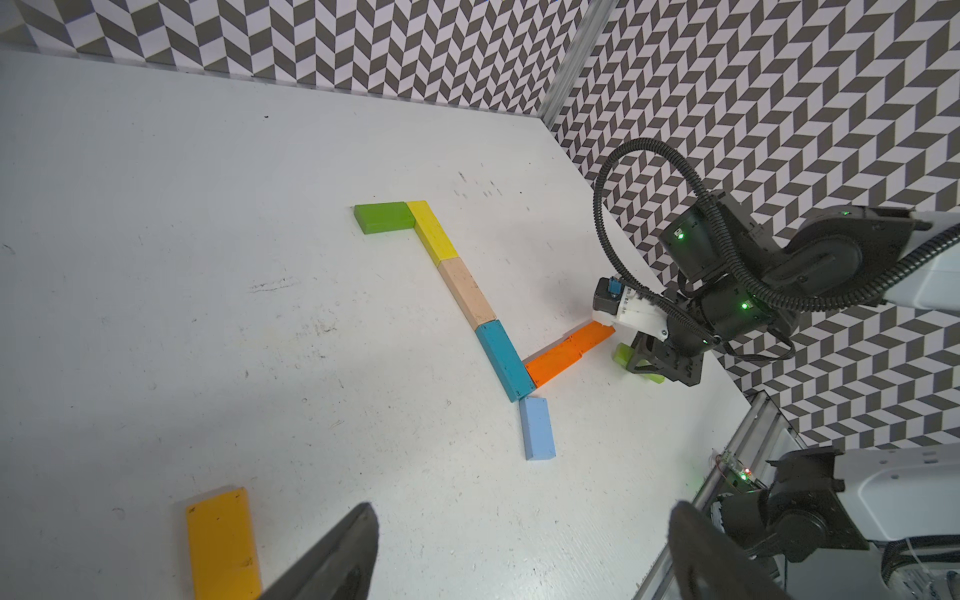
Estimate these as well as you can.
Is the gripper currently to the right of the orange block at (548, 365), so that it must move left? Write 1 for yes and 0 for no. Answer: 0
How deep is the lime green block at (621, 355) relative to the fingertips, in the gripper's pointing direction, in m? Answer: 0.327 m more.
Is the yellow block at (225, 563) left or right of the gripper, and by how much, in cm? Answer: Something like 17.5 cm to the left.
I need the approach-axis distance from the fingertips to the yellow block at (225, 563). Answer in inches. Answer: About 2.3 in.
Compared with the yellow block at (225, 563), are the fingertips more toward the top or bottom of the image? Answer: The fingertips are closer to the top edge than the yellow block at (225, 563).
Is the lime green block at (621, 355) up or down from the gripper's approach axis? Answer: Go down.
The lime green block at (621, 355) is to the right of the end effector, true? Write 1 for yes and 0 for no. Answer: 1
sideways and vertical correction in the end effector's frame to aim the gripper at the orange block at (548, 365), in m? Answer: It's 0.051 m to the right and 0.145 m down.
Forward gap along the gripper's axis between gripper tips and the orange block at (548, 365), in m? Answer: Around 0.280 m to go.
